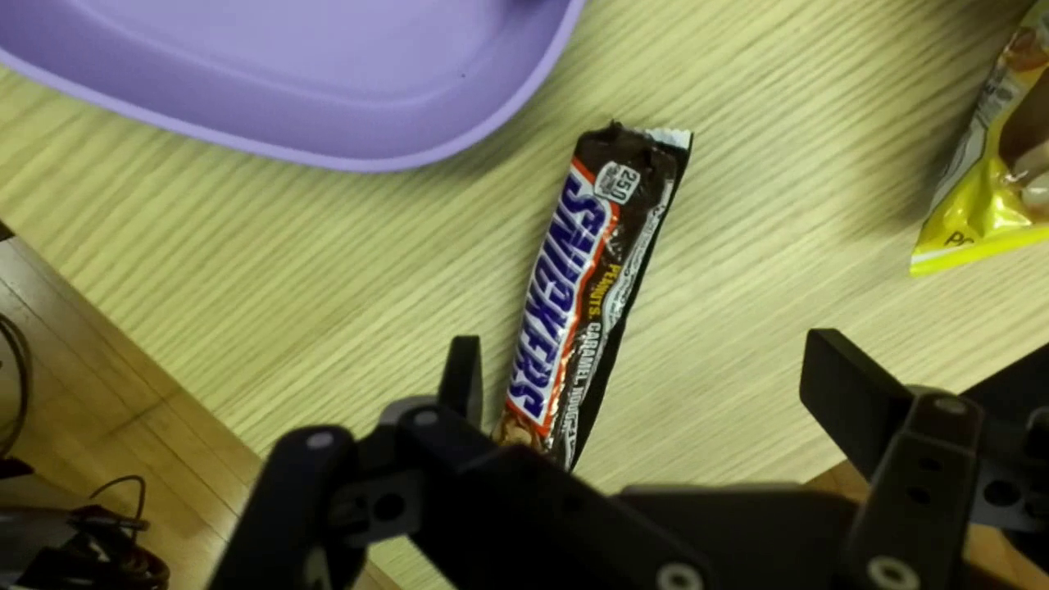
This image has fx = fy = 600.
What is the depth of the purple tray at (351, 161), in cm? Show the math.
Physical size ~ 12.7 cm
Edges: (47, 86), (539, 86)
Apparent size = 539 - 47 = 492 px
Depth = focal length * physical size / apparent size = 600 * 12.7 / 492 = 15.5 cm
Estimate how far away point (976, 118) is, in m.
0.183
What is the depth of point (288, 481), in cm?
9.4
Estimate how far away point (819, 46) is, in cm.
18.7
